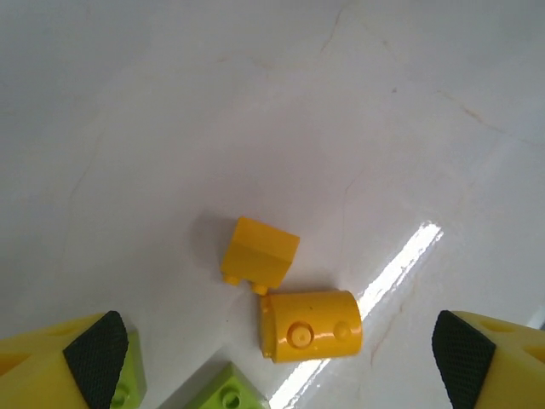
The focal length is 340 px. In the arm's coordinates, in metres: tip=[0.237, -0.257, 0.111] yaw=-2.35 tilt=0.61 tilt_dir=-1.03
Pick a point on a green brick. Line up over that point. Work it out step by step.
Green brick: at (230, 391)
Going straight down, the gripper lands at: (250, 293)
Error right in the picture ~ -0.012 m
Error up in the picture ~ -0.045 m
Picture right, in the arm's axes = (cos(yaw), sin(yaw)) = (cos(-2.35), sin(-2.35)) = (-0.703, -0.711)
Picture up, in the arm's axes = (-sin(yaw), cos(yaw)) = (0.711, -0.703)
Move = error right * picture right + error up * picture up = -0.012 * (-0.703, -0.711) + (-0.045) * (0.711, -0.703) = (-0.024, 0.040) m
Target = tip + move = (0.237, -0.257) + (-0.024, 0.040) = (0.213, -0.217) m
Distance to move = sqrt((-0.024)**2 + 0.040**2) = 0.047 m
Already lined up (within 0.02 m)? 0.047 >= 0.02, so no
